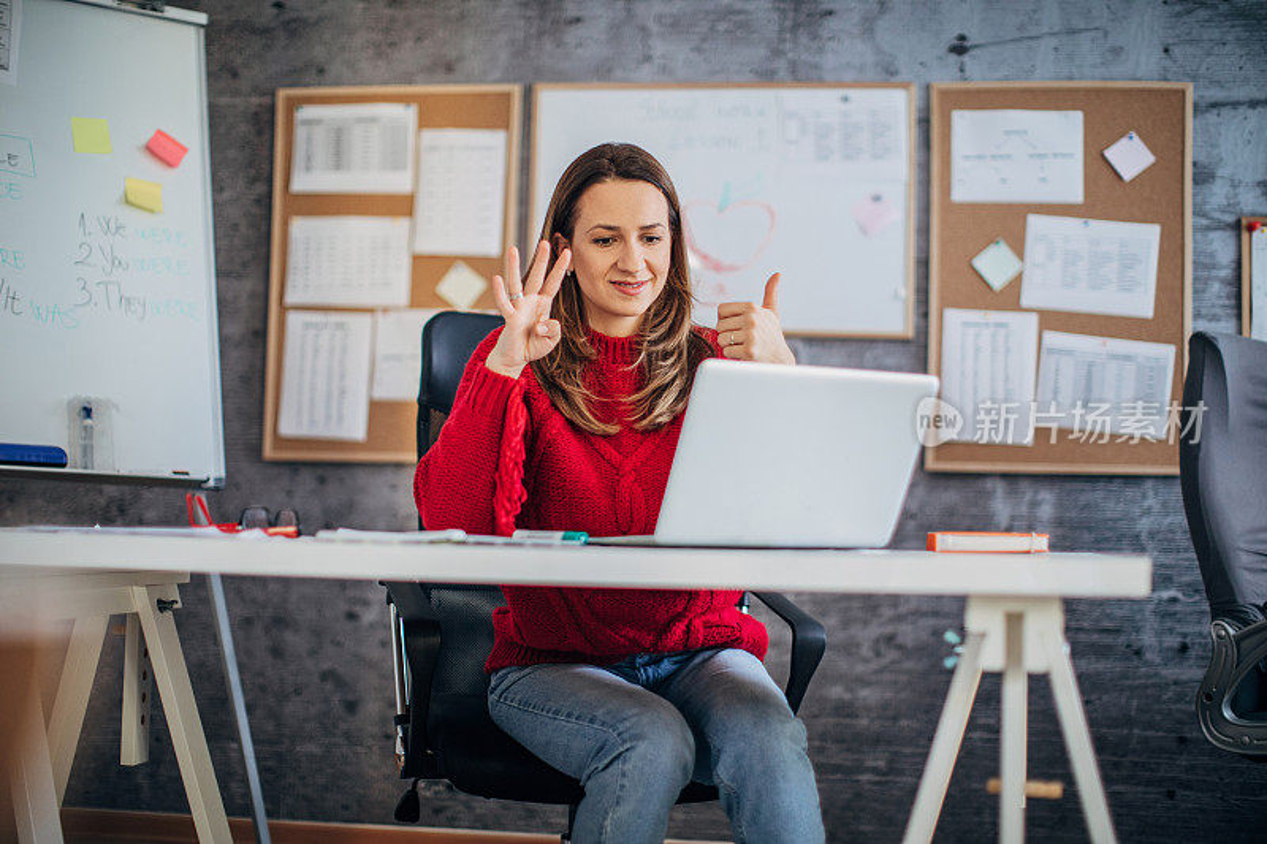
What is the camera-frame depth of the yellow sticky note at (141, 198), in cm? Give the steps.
Opposite edges: (123, 196), (162, 196)
Real size parallel to the image plane ≈ 8.0 cm
Size in the image = 162 - 123 = 39 px
Focal length ≈ 980 px
Depth = focal length × real size / size in the image = 980 × 8.0 / 39 = 201.0 cm
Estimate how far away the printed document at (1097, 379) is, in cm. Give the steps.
Opposite edges: (1038, 378), (1172, 393)
Real size parallel to the image plane ≈ 30.6 cm
Size in the image = √((1172 - 1038)² + (393 - 378)²) = 135 px
Depth = focal length × real size / size in the image = 980 × 30.6 / 135 = 222.1 cm
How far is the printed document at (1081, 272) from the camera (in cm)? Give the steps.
Opposite edges: (1023, 261), (1157, 272)
Real size parallel to the image plane ≈ 30.7 cm
Size in the image = √((1157 - 1023)² + (272 - 261)²) = 134 px
Depth = focal length × real size / size in the image = 980 × 30.7 / 134 = 224.5 cm
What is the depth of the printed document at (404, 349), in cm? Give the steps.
Opposite edges: (405, 309), (405, 401)
Real size parallel to the image plane ≈ 21.8 cm
Size in the image = 401 - 309 = 92 px
Depth = focal length × real size / size in the image = 980 × 21.8 / 92 = 232.2 cm
